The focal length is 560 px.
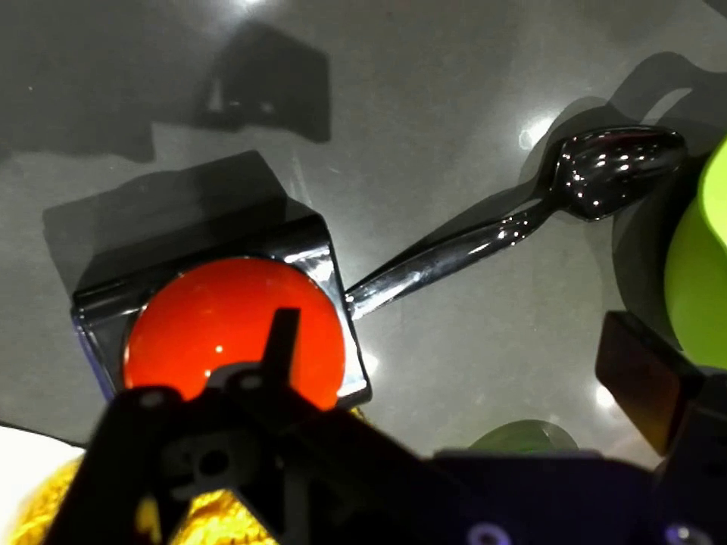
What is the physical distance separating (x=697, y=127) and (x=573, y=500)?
0.378 m

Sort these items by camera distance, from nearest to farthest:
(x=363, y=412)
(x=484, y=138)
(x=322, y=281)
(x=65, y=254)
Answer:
(x=322, y=281) → (x=65, y=254) → (x=484, y=138) → (x=363, y=412)

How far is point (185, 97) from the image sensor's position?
0.916 feet

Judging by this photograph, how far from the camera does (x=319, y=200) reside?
31.4cm

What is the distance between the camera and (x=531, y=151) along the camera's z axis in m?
0.348

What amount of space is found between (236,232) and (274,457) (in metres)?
0.220

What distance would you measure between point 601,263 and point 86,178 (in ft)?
1.063

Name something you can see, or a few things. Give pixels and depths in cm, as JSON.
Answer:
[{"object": "black spoon", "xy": [523, 220], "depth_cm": 33.5}, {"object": "lime-green bowl", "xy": [703, 288], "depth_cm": 32.9}]

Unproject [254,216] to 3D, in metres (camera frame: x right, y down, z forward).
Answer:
(-0.060, -0.031, 0.305)

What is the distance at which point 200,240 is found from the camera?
0.299 meters

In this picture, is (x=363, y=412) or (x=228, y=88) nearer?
(x=228, y=88)

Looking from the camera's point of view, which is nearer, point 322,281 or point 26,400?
point 322,281

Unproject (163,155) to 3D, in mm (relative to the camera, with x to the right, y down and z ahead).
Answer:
(-103, -60, 283)

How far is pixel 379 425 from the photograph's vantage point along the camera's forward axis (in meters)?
0.365

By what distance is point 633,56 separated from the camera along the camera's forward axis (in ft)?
1.161

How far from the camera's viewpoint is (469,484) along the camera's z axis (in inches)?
3.36

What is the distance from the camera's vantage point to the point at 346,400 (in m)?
0.273

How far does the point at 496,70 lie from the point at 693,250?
0.158m
